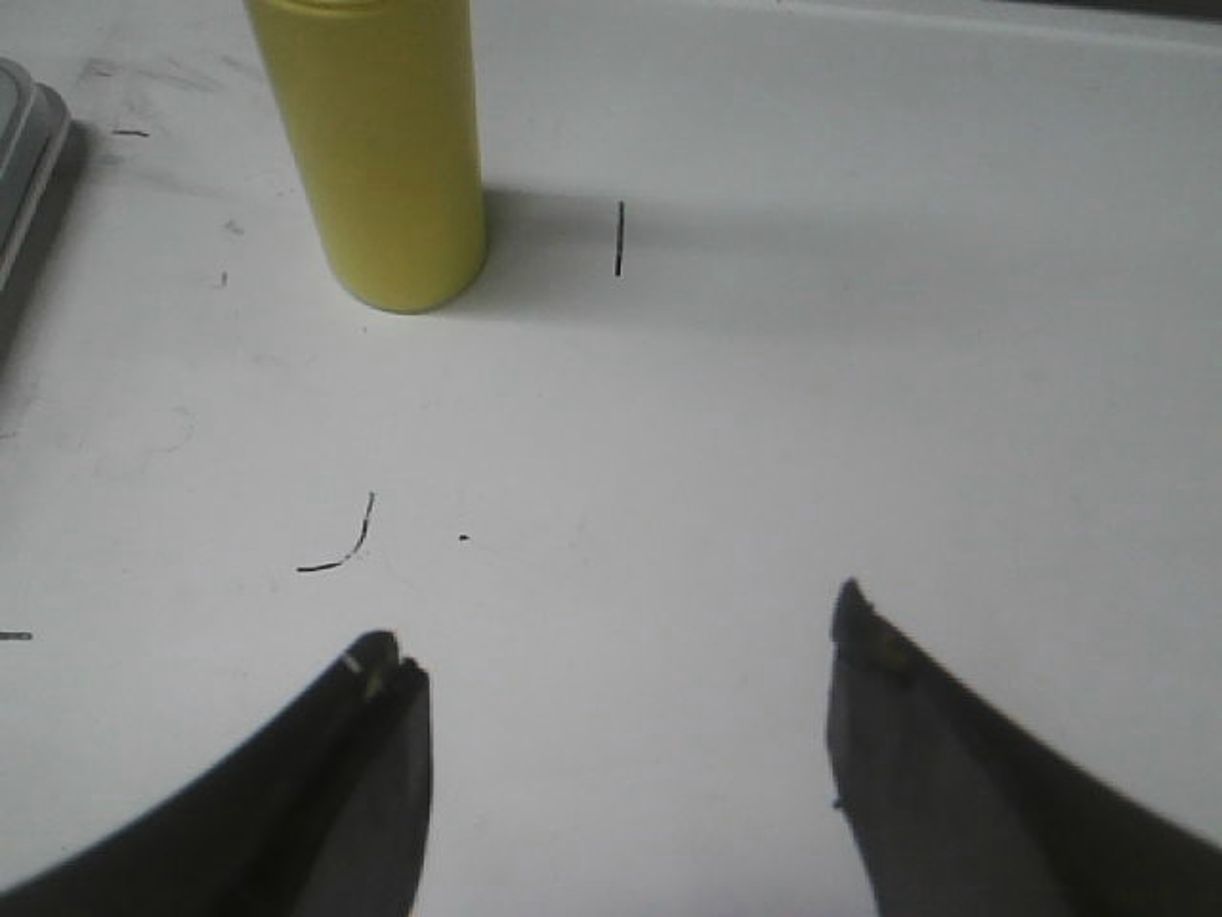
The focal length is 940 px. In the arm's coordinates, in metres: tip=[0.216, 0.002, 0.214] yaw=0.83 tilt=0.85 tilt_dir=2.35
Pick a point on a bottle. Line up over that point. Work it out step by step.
Bottle: pixel (371, 75)
Where the gripper would land: (597, 844)
Error right in the image: about -0.065 m
Error up in the image: about 0.188 m
Image right, in the arm's axes = (cos(yaw), sin(yaw)) = (cos(0.83), sin(0.83)) = (0.675, 0.738)
Image up, in the arm's axes = (-sin(yaw), cos(yaw)) = (-0.738, 0.675)
Move = error right * image right + error up * image up = -0.065 * (0.675, 0.738) + 0.188 * (-0.738, 0.675) = (-0.183, 0.079) m
Target = tip + move = (0.216, 0.002) + (-0.183, 0.079) = (0.033, 0.081) m
Distance to move = sqrt((-0.183)^2 + 0.079^2) = 0.199 m
Lined up to begin with (within 0.02 m)? 0.199 >= 0.02, so no
